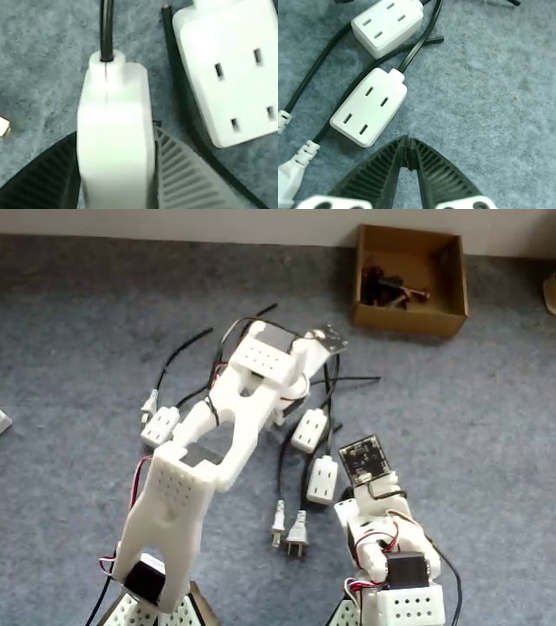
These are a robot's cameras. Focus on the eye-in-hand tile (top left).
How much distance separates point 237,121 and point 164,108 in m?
0.030

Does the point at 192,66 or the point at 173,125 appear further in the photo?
the point at 173,125

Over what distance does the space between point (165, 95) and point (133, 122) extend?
0.038 meters

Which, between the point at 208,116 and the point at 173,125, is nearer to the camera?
the point at 208,116

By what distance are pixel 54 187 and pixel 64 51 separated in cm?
5.1

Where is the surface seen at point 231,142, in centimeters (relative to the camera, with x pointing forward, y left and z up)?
(12.0, -3.2, -1.3)

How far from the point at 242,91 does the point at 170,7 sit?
3.7 cm

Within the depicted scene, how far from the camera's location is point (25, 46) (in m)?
0.121

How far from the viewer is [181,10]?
0.358 ft

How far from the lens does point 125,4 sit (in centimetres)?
11.5

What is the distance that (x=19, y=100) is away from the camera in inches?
5.17

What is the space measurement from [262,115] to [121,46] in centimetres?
5.4

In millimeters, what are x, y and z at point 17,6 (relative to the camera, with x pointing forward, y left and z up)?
(113, 43, 35)

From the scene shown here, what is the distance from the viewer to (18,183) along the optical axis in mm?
96

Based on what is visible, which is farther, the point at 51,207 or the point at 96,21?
the point at 96,21

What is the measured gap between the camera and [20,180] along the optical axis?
9.7 centimetres

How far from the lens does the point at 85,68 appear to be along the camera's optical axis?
0.126 m

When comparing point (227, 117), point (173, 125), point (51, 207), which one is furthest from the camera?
point (173, 125)

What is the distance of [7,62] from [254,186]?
0.119 m

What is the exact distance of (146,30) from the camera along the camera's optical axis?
119 mm

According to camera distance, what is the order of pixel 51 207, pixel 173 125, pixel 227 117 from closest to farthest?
1. pixel 51 207
2. pixel 227 117
3. pixel 173 125

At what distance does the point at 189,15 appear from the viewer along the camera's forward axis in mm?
103

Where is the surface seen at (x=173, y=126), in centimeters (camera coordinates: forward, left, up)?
(13.9, -1.4, -0.9)
